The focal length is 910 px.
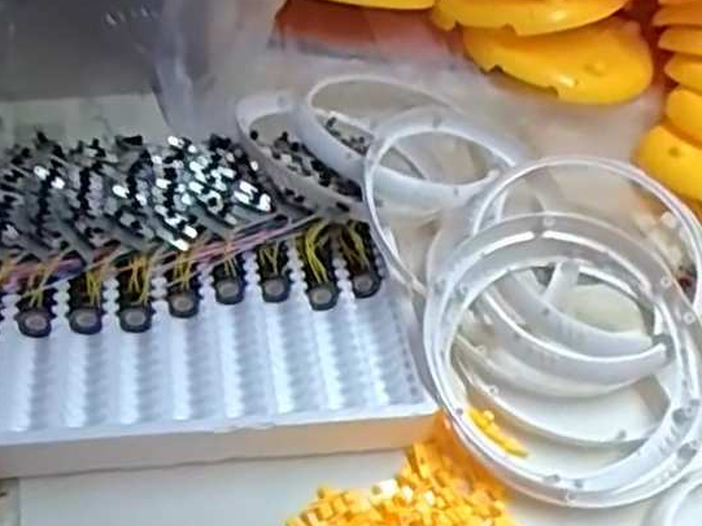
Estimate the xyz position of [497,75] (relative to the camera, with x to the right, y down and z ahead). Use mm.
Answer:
(139, -178, 870)

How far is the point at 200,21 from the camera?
0.797 meters

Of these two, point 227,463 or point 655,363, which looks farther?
point 655,363

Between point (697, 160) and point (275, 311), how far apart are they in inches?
14.94

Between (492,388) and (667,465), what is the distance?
122 millimetres

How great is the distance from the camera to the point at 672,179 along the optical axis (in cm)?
78.7

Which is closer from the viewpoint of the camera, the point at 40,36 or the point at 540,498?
the point at 540,498

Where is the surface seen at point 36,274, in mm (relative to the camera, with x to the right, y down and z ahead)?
(-214, 8, 614)

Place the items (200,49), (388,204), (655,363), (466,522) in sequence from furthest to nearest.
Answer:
(200,49)
(388,204)
(655,363)
(466,522)

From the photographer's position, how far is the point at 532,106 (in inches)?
34.55

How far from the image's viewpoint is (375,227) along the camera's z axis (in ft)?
2.186

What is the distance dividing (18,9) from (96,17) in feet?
0.248

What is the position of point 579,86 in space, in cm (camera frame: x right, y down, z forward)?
(21.3, -16.5, 85.6)

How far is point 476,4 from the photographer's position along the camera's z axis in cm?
90.1

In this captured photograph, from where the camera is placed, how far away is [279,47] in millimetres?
850

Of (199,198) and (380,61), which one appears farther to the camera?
(380,61)

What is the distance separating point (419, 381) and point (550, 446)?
10.1cm

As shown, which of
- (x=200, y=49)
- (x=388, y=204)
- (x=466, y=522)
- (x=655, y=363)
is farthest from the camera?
(x=200, y=49)

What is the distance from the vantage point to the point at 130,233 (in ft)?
2.102

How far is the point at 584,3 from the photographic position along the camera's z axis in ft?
2.735

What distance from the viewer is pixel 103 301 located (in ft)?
2.023

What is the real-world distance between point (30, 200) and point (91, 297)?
0.088 m

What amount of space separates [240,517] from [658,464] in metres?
0.270
